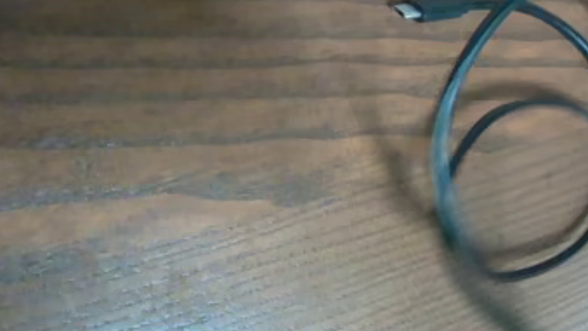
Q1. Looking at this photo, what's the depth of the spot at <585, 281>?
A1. ~247 millimeters.

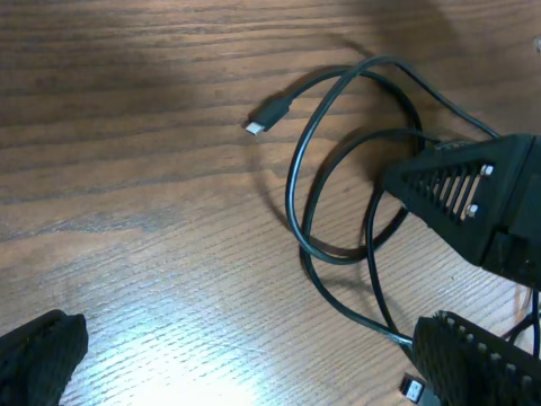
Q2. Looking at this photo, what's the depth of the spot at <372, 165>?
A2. ~249 millimeters.

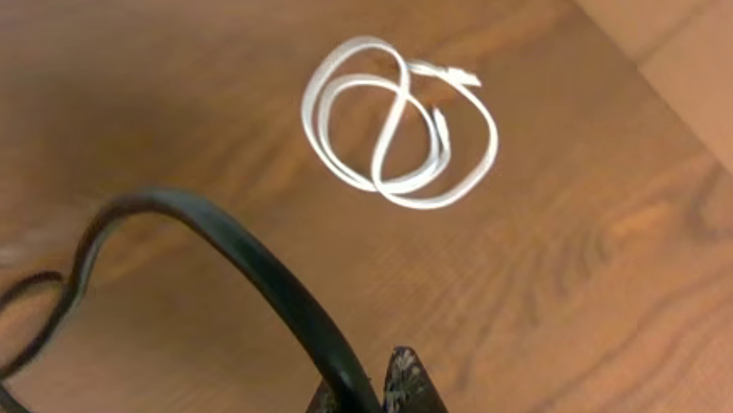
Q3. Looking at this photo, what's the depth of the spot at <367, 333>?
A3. ~347 millimeters.

